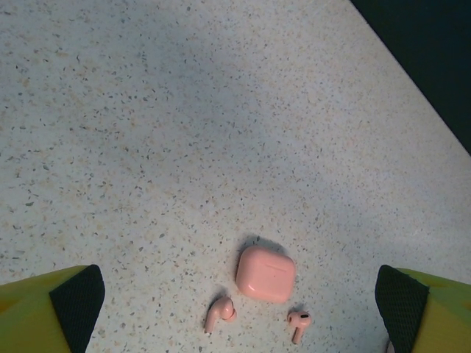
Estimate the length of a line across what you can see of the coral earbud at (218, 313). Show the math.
Real size: about 2.4 cm
Endpoints: (206, 320), (232, 306)
Apparent size = sqrt((232 - 206)^2 + (320 - 306)^2) = 30 px
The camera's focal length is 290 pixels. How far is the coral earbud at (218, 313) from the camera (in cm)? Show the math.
Distance from the camera = focal length * real size / apparent size = 290 * 2.4 / 30 = 23.2 cm
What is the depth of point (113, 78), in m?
0.228
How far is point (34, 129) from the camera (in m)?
0.193
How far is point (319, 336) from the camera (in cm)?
29.8
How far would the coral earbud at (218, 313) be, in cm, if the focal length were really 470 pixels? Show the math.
Distance from the camera = focal length * real size / apparent size = 470 * 2.4 / 30 = 37.6 cm
